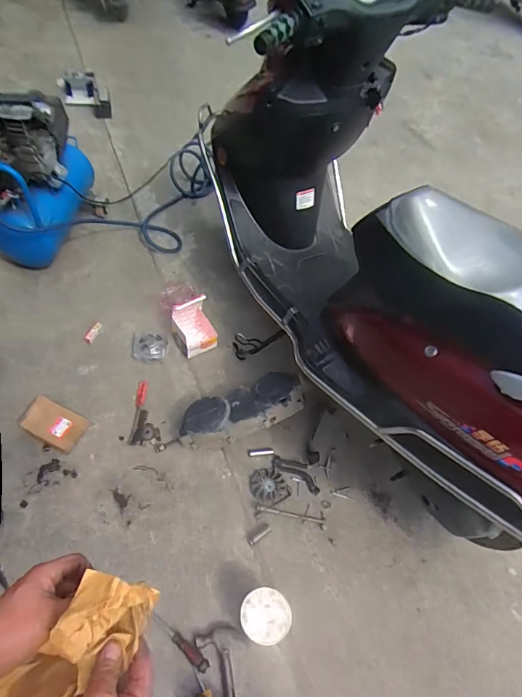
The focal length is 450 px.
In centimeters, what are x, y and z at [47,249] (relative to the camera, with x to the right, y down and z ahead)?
(-75.3, -34.8, 156.6)

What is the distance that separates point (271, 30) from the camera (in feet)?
2.775

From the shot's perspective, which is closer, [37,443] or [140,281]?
[37,443]

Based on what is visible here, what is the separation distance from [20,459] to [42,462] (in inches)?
2.32

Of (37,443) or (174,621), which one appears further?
(37,443)

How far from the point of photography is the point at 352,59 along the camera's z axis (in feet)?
3.324

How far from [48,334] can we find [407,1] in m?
1.306

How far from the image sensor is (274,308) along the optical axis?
1.320 metres

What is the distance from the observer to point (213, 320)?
1.535 metres

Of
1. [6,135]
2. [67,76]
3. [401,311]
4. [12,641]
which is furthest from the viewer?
[67,76]

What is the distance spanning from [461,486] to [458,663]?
0.542 m

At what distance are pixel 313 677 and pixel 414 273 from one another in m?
0.955

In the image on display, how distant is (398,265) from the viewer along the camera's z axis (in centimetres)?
98.2

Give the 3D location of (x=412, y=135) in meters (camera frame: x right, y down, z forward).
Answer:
(0.728, -1.024, 2.279)

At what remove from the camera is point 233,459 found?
51.96 inches

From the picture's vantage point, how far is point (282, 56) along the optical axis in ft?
3.234

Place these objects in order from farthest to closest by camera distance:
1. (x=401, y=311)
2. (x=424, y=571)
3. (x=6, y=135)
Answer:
(x=6, y=135) → (x=424, y=571) → (x=401, y=311)

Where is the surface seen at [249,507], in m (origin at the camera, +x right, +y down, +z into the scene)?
(-0.034, 0.449, 1.251)

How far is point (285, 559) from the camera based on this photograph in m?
1.184

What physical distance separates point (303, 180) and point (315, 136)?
138mm

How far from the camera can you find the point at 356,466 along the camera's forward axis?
4.463 feet

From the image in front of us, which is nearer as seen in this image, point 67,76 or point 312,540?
point 312,540

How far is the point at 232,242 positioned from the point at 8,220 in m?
0.718
